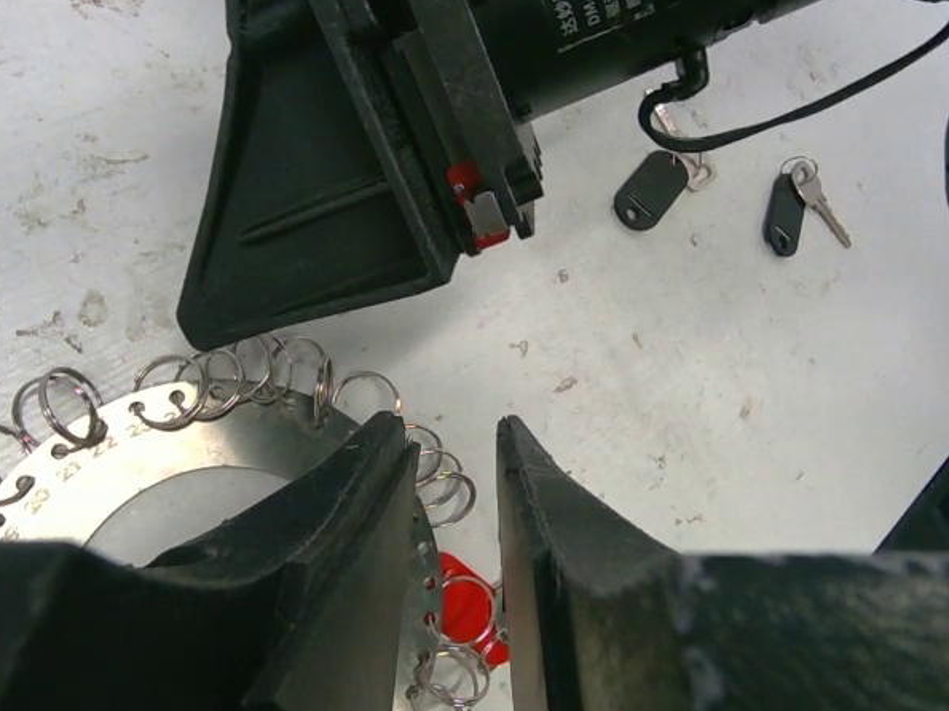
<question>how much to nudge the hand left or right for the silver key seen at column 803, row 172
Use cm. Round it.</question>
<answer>18 cm right.</answer>
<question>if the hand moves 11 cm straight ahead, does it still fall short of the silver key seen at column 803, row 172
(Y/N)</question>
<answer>Y.</answer>
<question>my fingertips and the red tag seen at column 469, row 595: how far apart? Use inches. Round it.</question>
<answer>4 in.</answer>
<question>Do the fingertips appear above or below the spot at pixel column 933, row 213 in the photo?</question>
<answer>Below.</answer>
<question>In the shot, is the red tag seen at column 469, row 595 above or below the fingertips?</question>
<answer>Below.</answer>
